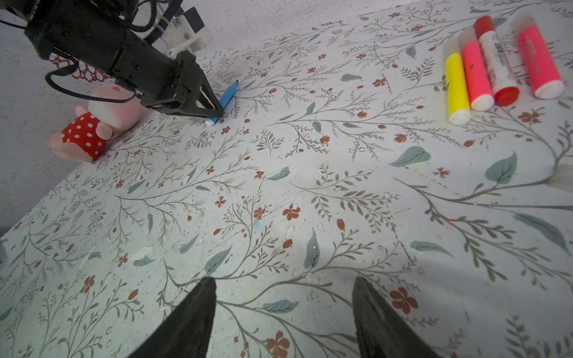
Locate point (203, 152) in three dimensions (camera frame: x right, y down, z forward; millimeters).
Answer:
(-127, -32, 313)

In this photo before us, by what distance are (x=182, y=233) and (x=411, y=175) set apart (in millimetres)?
243

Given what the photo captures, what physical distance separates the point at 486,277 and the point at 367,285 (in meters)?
0.097

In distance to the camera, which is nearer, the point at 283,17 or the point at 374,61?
the point at 374,61

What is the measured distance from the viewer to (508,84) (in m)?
0.176

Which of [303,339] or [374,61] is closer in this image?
[303,339]

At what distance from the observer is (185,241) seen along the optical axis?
0.221 metres

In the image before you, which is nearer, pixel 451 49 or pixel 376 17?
pixel 451 49

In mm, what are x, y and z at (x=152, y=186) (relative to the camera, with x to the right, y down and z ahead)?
(-204, 18, 308)

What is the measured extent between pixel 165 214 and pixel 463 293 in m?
0.297

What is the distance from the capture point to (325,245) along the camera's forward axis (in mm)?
166

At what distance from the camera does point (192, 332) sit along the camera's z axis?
0.238 feet

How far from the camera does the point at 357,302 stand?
0.288ft

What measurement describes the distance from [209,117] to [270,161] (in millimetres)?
171

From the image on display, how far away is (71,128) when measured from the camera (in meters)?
0.417

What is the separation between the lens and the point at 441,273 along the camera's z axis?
13.0cm

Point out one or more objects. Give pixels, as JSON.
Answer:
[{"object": "see-through caps", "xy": [524, 23]}]

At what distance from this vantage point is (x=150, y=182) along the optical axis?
0.315 metres
